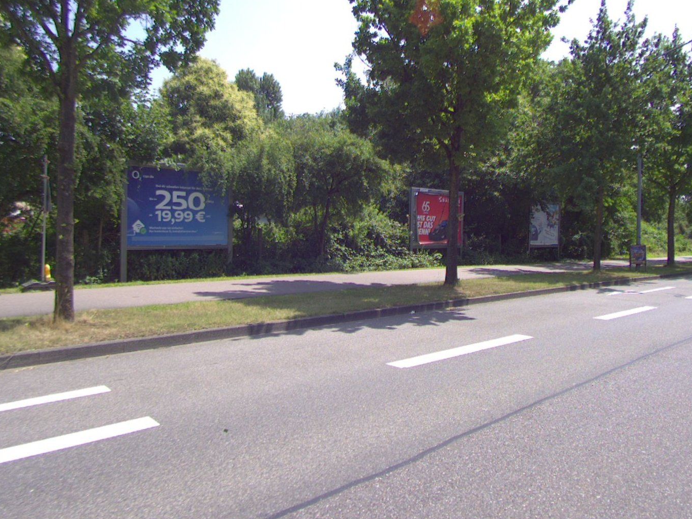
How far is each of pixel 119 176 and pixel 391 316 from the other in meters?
9.81

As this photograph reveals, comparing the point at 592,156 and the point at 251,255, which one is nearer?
the point at 592,156

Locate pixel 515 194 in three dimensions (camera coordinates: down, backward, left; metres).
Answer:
(-3.82, -31.46, -10.38)

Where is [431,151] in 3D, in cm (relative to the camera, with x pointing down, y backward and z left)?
(-285, -1390, -233)

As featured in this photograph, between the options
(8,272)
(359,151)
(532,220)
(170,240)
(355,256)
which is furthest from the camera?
(532,220)

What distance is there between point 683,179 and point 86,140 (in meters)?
28.5

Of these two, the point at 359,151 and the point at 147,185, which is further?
the point at 359,151

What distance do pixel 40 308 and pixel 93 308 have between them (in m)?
0.97

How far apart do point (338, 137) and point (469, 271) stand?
6932mm

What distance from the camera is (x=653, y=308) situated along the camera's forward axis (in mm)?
11513

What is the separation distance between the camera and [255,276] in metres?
15.2

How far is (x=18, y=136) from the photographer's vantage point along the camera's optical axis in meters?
12.4

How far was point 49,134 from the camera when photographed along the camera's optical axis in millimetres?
13453

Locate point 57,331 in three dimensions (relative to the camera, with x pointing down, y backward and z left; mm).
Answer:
(978, -7046, 4053)

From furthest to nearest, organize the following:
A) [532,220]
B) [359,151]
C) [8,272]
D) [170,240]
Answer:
[532,220] → [359,151] → [170,240] → [8,272]

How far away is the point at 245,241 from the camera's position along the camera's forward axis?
1912 cm

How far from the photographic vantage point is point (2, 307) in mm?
9025

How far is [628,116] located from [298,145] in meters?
12.8

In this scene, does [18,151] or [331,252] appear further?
[331,252]

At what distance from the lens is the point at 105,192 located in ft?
46.8

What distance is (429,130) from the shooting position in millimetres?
13301

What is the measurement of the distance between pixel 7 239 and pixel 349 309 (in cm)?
1198

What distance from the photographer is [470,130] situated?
14172 mm
